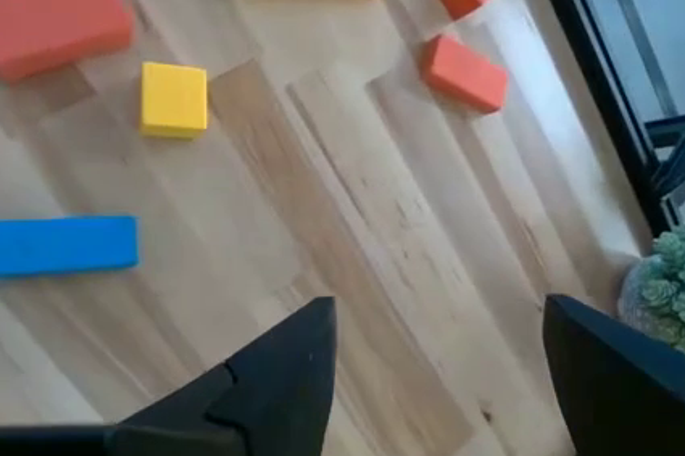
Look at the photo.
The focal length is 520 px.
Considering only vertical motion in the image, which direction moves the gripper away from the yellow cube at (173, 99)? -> Down
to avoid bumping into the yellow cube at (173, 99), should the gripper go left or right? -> Right
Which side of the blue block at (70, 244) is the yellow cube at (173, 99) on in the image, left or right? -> Right
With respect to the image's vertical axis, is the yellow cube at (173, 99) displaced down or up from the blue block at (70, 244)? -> Up
